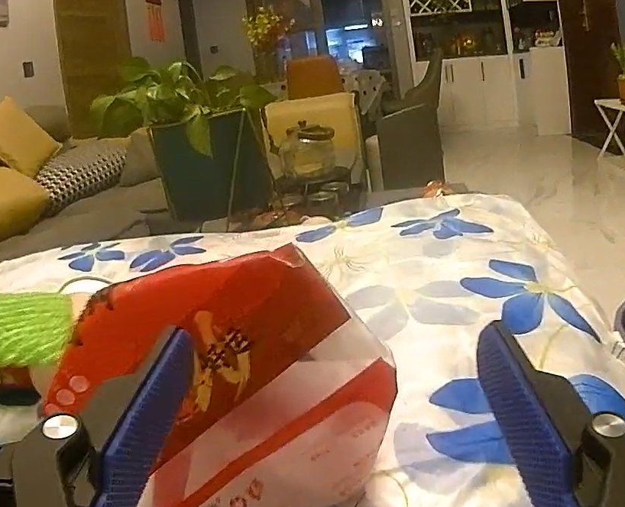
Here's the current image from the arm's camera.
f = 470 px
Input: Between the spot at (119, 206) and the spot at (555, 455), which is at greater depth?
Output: The spot at (119, 206), it's more distant.
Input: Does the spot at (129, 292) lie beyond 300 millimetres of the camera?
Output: no
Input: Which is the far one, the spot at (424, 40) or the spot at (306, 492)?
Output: The spot at (424, 40), by depth.
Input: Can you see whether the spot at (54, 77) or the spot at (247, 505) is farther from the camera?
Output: Probably the spot at (54, 77).
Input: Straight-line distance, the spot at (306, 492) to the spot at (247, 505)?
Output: I get 23 millimetres.
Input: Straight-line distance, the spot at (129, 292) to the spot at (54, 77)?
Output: Somewhere around 2872 millimetres.
